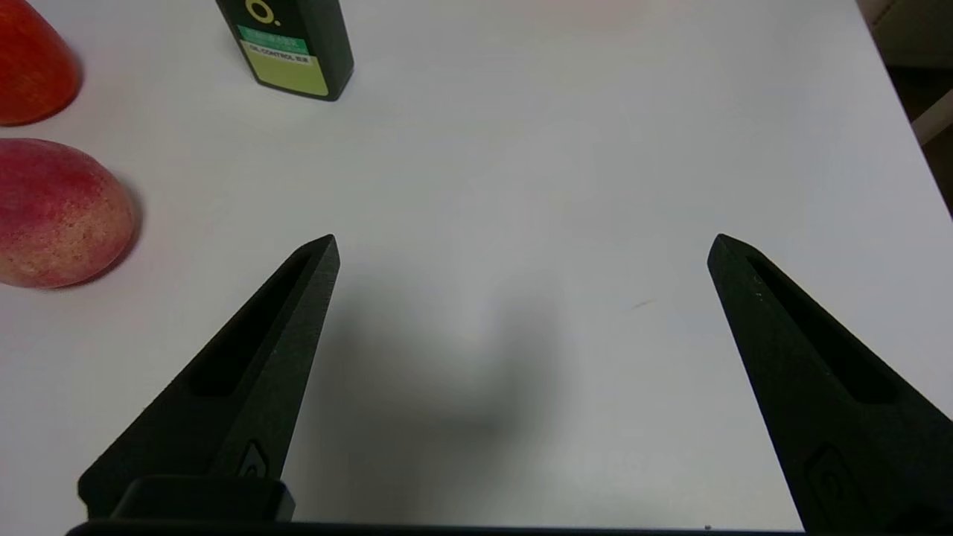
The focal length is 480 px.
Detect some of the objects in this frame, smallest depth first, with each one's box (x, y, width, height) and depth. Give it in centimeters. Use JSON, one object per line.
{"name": "red peach", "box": [0, 138, 136, 149], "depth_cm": 22.5}
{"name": "black green box", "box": [217, 0, 137, 100], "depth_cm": 28.9}

